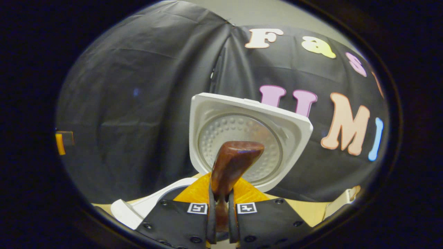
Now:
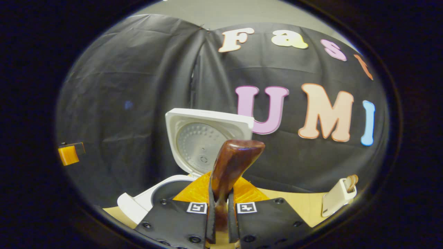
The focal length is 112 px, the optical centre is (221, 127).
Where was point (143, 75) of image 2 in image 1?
[161, 58]
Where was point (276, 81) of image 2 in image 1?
[305, 86]
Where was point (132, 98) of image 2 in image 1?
[145, 80]
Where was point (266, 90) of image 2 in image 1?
[294, 93]
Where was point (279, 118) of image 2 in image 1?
hidden
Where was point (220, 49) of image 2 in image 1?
[246, 45]
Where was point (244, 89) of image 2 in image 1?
[270, 88]
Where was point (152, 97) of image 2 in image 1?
[167, 83]
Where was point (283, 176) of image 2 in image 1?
[295, 185]
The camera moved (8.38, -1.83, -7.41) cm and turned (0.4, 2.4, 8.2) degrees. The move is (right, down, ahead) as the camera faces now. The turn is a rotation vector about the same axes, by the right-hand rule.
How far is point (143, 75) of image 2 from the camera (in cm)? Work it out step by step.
Match in image 1: (161, 58)
Lens distortion: too large to triangulate
Depth ≈ 58.7 cm
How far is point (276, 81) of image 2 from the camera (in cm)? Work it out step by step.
Match in image 1: (305, 86)
Lens distortion: too large to triangulate
Depth ≈ 53.0 cm
